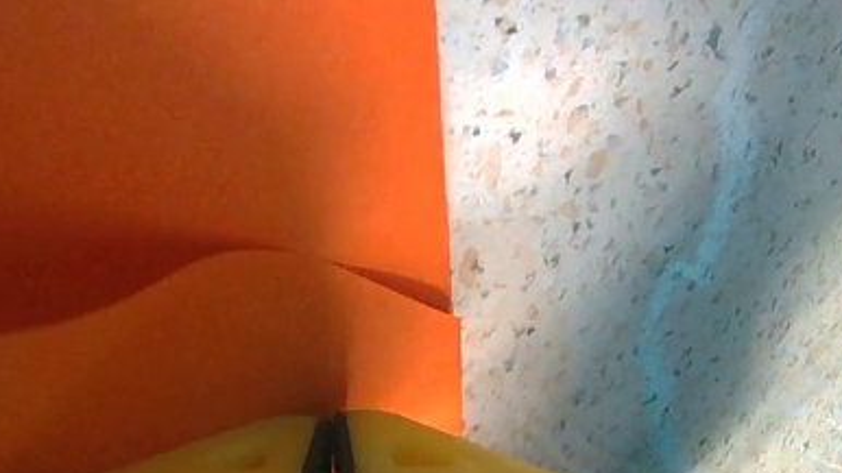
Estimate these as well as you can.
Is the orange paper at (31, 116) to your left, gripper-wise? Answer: Yes.
